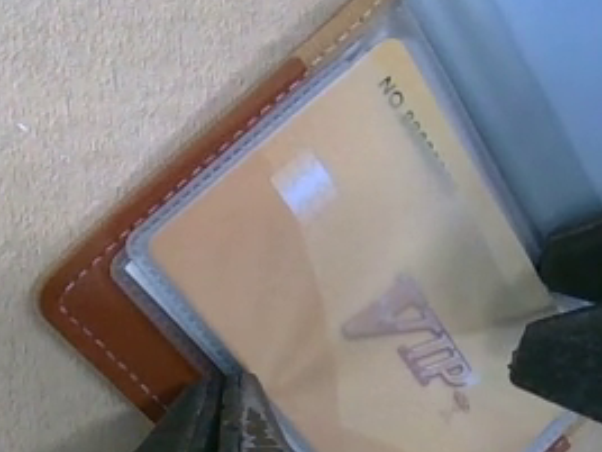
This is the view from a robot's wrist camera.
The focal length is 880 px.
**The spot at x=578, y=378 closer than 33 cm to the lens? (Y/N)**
Y

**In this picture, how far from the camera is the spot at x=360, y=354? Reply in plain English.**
From the lens, the spot at x=360, y=354 is about 15.5 cm away.

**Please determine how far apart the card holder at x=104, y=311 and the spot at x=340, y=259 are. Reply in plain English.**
The vector from the card holder at x=104, y=311 to the spot at x=340, y=259 has a length of 4.0 cm.

